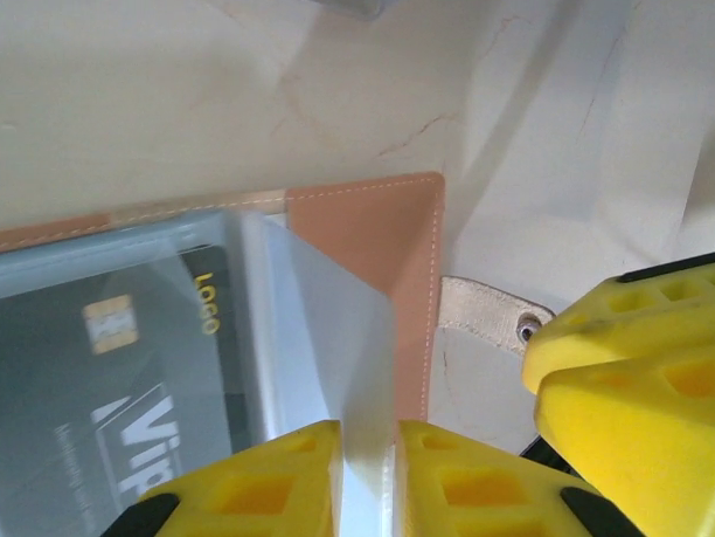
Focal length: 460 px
[request] What is the direct line distance between the grey card seen at 116,378 and the spot at pixel 536,366?
[reply] 99 mm
[request] What is the direct line distance between the spot at pixel 611,389 and the spot at pixel 430,222?
[reply] 100 mm
[request] What is the direct line distance between the spot at pixel 103,440 and the spot at pixel 606,201?
[reply] 319 mm
